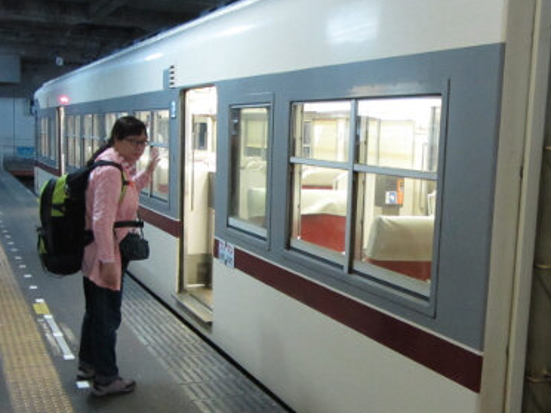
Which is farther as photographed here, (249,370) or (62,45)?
(62,45)

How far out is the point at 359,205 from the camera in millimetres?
3958

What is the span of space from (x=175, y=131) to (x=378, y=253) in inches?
135

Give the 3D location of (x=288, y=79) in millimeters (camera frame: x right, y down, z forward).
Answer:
(79, -756, 4664)

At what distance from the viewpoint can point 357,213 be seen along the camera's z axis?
3.97m

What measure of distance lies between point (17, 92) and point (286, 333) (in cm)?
3156

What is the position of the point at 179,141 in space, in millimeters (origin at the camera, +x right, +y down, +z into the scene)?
(-824, -562, 6879)

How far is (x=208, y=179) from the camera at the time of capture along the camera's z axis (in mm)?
7424

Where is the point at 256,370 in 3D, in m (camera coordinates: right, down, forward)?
(-0.13, 1.13, 5.28)

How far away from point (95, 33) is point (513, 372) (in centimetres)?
1935

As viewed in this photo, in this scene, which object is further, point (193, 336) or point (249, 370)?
point (193, 336)

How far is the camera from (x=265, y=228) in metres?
5.08

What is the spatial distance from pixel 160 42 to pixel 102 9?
8501 millimetres

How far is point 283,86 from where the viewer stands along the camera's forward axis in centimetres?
471

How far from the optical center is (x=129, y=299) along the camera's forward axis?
25.5 feet

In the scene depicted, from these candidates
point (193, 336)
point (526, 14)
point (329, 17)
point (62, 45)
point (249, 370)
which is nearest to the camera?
point (526, 14)

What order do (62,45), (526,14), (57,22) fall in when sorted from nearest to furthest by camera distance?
1. (526,14)
2. (57,22)
3. (62,45)

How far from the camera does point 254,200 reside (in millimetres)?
5600

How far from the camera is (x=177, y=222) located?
23.4 feet

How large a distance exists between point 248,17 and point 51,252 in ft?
6.76

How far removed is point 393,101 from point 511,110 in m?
0.83

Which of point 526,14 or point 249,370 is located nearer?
point 526,14

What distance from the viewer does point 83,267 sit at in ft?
16.2
